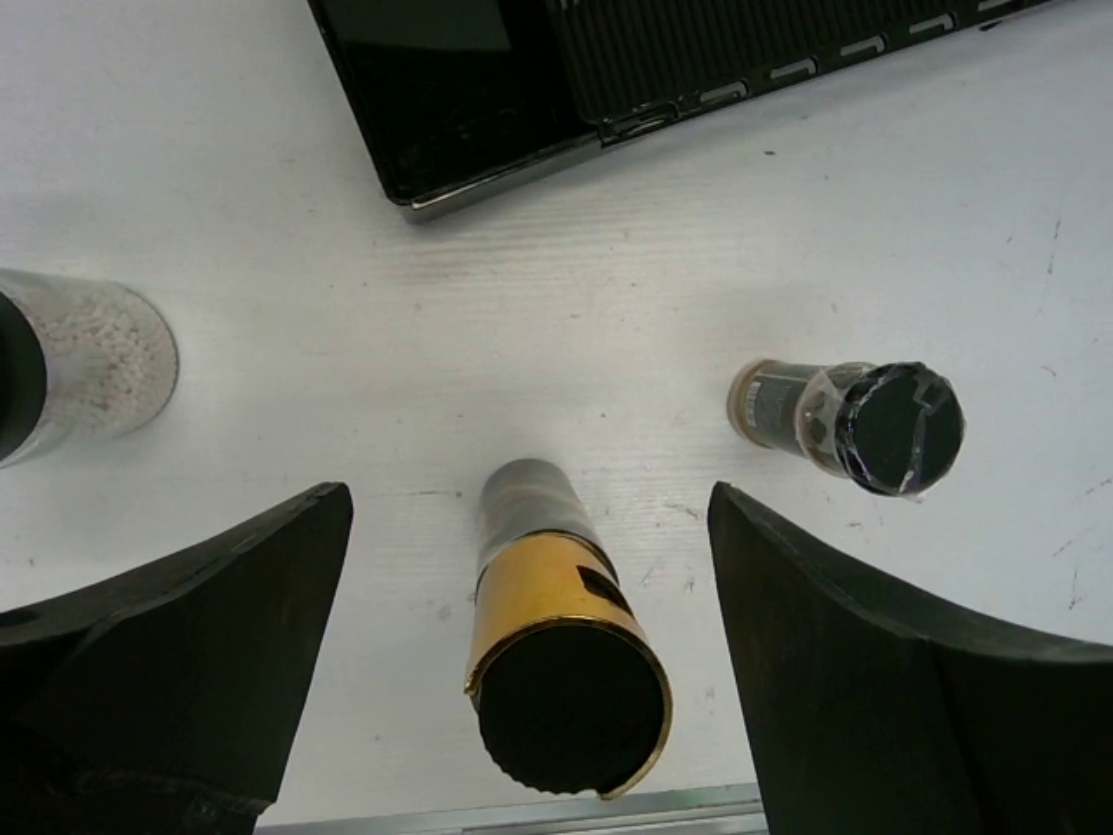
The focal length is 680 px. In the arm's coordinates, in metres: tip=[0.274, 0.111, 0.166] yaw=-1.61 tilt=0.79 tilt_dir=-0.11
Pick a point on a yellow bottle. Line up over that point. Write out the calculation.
Yellow bottle: at (553, 583)
Spot straight below the gripper: (519, 431)
Error right in the image ≈ 0.006 m
Error up in the image ≈ -0.018 m
Image right, in the arm's axes = (cos(yaw), sin(yaw)) = (cos(-1.61), sin(-1.61)) = (-0.039, -0.999)
Image up, in the arm's axes = (-sin(yaw), cos(yaw)) = (0.999, -0.039)
Move = error right × image right + error up × image up = 0.006 × (-0.039, -0.999) + (-0.018) × (0.999, -0.039) = (-0.018, -0.005) m
New position = tip + move = (0.274, 0.111) + (-0.018, -0.005) = (0.256, 0.106) m
Length of the move = √((-0.018)² + (-0.005)²) = 0.019 m
Lined up to begin with (within 0.02 m)? 0.019 < 0.02, so yes
